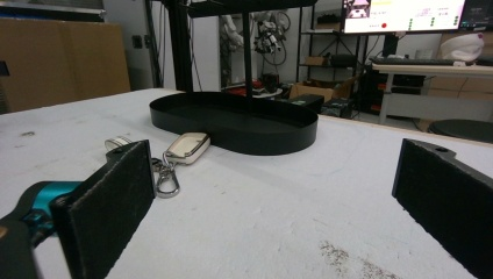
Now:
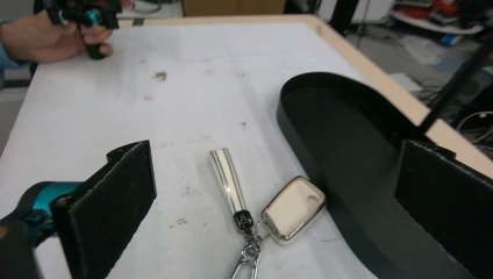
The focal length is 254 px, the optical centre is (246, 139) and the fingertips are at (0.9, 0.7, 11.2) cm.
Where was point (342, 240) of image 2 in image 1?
[229, 151]
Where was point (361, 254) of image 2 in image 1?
[244, 150]
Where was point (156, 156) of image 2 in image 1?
[50, 167]
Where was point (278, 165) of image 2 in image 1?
[167, 141]
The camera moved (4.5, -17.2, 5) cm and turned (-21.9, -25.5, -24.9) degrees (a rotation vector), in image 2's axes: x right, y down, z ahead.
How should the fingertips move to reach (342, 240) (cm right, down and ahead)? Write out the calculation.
Same point in image 1: (229, 151)
Lens distortion: small
Without the rotation = (229, 151) rotated by (21.9, 25.5, 24.9) degrees = (366, 67)
Shift in y = 67 - 240 = -173 px
Pixels from centre = 67 - 139 = -72 px
Depth = (focal length * move down - pixels from centre * move ahead) / shift = (254 * (-17.2) - (-72) * 5) / (-173) = (-4368.8 - (-360)) / (-173) = -4008.8 / (-173) = 23.2 cm
Right of the camera ≈ 8.9 cm
Down from the camera ≈ 9.3 cm
From the fingertips = (right, down, depth) - fingertips = (8.9, 9.3, 23.2) - (0.9, 0.7, 11.2) = (8.0, 8.6, 12.0) cm
Between the fingers? no
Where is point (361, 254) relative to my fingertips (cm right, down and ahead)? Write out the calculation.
Same point in image 1: (244, 150)
Lens distortion: small
Without the rotation = (244, 150) rotated by (21.9, 25.5, 24.9) degrees = (384, 73)
Shift in y = 73 - 254 = -181 px
Pixels from centre = 73 - 139 = -66 px
Depth = (focal length * move down - pixels from centre * move ahead) / shift = (254 * (-17.2) - (-66) * 5) / (-181) = (-4368.8 - (-330)) / (-181) = -4038.8 / (-181) = 22.3 cm
Right of the camera = (x - centre x) * depth / focal length = (361 - 246) * 22.3 / 254 = 10.1 cm
Down from the camera = (y - centre y) * depth / focal length = (254 - 139) * 22.3 / 254 = 10.1 cm
From the fingertips = (right, down, depth) - fingertips = (10.1, 10.1, 22.3) - (0.9, 0.7, 11.2) = (9.2, 9.4, 11.1) cm
Between the fingers? no
